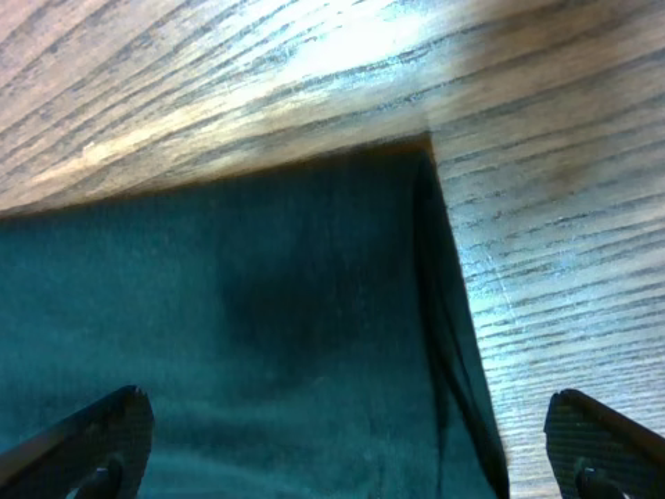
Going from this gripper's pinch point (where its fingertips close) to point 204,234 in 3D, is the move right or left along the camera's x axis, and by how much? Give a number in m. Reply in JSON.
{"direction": "left", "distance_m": 0.041}

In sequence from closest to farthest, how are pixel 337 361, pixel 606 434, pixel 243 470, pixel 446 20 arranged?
pixel 606 434, pixel 446 20, pixel 337 361, pixel 243 470

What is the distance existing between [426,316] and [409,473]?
0.07 metres

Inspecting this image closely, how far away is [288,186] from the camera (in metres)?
0.12

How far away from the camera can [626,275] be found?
11.3 centimetres

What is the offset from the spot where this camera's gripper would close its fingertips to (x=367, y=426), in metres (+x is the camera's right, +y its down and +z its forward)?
(0.009, 0.026, 0.059)

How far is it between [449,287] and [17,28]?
5.25 inches

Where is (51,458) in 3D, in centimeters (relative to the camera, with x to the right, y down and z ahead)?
(-4.1, 3.0, 6.6)

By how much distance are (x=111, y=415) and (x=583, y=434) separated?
0.09m

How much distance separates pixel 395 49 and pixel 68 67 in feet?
0.28

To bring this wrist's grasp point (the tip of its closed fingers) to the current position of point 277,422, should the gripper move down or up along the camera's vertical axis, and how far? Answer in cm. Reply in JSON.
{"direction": "down", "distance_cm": 2.8}

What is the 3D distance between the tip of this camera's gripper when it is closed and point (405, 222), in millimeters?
50

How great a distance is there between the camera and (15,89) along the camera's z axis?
12.7 centimetres

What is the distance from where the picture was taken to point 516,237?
11.5 centimetres

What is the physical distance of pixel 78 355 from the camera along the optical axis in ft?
0.57

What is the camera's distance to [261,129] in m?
0.12

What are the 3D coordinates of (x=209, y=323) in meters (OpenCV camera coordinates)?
(-0.040, 0.024, 0.150)

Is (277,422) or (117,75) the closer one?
(117,75)

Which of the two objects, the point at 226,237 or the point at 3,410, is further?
the point at 3,410

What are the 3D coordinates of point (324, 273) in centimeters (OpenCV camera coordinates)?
(-0.2, 0.7, 13.0)

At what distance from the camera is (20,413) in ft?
0.66

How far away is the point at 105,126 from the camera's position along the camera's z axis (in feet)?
0.41

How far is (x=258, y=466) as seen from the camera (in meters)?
0.18

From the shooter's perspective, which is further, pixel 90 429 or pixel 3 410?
pixel 3 410

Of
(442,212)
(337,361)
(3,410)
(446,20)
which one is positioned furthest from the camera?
(3,410)

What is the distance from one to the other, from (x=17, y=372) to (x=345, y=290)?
149mm

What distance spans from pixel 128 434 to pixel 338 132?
8.0 cm
